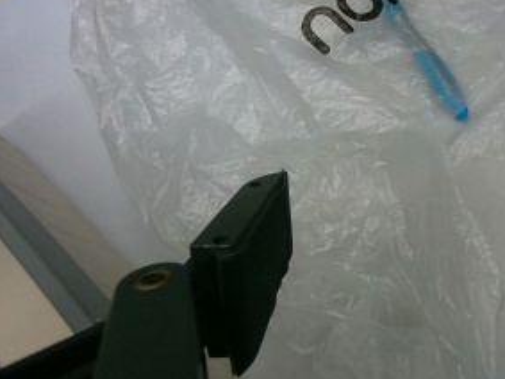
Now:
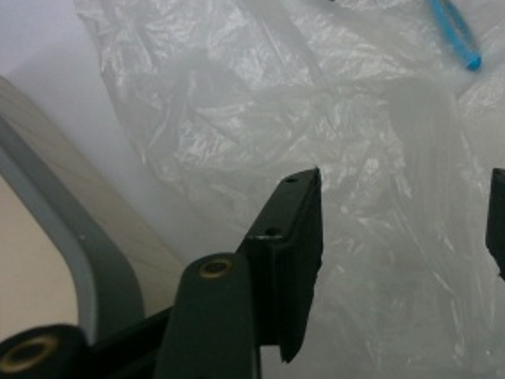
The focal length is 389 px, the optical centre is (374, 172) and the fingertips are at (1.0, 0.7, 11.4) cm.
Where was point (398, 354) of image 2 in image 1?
out of view
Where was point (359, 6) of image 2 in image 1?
[351, 59]
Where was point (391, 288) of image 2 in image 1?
[395, 346]
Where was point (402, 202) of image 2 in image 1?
[404, 264]
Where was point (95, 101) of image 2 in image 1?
[94, 158]
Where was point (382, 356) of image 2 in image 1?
out of view
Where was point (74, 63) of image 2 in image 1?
[72, 121]
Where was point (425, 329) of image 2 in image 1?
out of view
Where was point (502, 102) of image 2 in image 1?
[489, 151]
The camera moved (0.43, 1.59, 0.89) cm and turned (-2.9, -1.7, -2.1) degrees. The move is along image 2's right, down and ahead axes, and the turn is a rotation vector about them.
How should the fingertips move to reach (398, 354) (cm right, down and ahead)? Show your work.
In image 1: out of view, so can't triangulate
Depth by eye ≈ 14.8 cm
Right of the camera = (x - centre x) · depth / focal length = (398 - 374) · 14.8 / 389 = 0.9 cm
Down from the camera = (y - centre y) · depth / focal length = (354 - 172) · 14.8 / 389 = 6.9 cm
Offset = (right, down, depth) - fingertips = (0.9, 6.9, 14.8) - (1.0, 0.7, 11.4) = (-0.1, 6.2, 3.4) cm
Would closing now pinch that exact spot? no
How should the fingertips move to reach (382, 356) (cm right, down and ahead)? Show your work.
In image 1: out of view, so can't triangulate
Depth by eye ≈ 14.9 cm
Right of the camera = (x - centre x) · depth / focal length = (382 - 374) · 14.9 / 389 = 0.3 cm
Down from the camera = (y - centre y) · depth / focal length = (356 - 172) · 14.9 / 389 = 7.0 cm
Offset = (right, down, depth) - fingertips = (0.3, 7.0, 14.9) - (1.0, 0.7, 11.4) = (-0.7, 6.3, 3.5) cm
Would closing now pinch that exact spot? no
